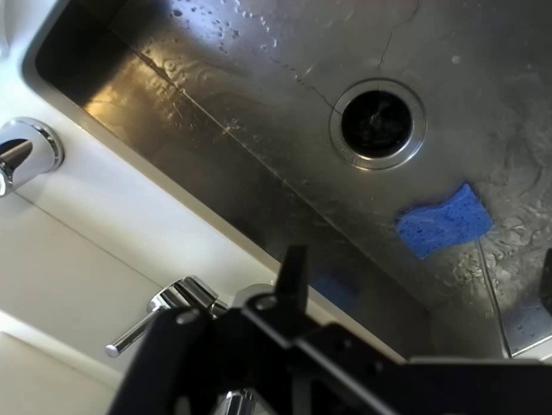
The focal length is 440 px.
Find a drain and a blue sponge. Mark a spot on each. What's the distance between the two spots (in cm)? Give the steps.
Drain: at (377, 122), depth ≈ 52.5 cm
Blue sponge: at (444, 223), depth ≈ 58.1 cm
Offset across the image ≈ 15.4 cm
Depth offset = 58.1 - 52.5 = 5.6 cm
Straight-line distance = √(offset across the image² + depth offset²) = √(15.4² + 5.6²) = 16.4 cm
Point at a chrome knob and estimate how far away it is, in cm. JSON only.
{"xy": [11, 159], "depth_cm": 31.7}
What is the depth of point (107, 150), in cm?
36.3
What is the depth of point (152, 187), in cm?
38.3
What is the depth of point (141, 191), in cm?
38.5
